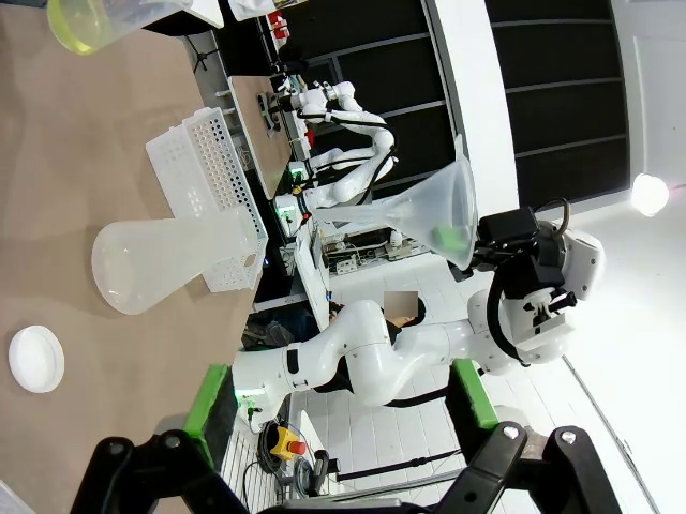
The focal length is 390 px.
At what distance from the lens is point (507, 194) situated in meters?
4.478

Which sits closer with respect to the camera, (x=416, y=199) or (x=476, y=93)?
(x=416, y=199)

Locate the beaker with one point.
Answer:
[91, 21]

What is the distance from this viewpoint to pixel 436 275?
178.63 inches

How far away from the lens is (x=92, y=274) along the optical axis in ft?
1.120

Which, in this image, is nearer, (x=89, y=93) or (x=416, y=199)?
(x=416, y=199)

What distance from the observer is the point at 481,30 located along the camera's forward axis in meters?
3.468

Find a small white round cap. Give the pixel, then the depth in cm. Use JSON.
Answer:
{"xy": [34, 359], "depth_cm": 22.9}

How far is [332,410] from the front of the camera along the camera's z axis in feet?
10.748

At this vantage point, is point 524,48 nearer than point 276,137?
No

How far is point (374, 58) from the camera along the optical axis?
3.869m

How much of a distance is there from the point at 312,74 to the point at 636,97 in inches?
172.82

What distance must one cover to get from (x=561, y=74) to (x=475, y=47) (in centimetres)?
134.4

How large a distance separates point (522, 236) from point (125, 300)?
42.6 cm

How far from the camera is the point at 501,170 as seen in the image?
4316mm

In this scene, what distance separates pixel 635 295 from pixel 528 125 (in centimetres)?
239.9

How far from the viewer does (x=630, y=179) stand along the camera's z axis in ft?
15.219

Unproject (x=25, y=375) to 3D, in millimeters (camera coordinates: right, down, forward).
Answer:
(-237, 83, 214)

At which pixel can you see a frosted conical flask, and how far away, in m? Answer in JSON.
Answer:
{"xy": [162, 262], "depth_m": 0.359}

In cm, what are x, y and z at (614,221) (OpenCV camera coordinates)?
(367.1, -58.1, 426.3)
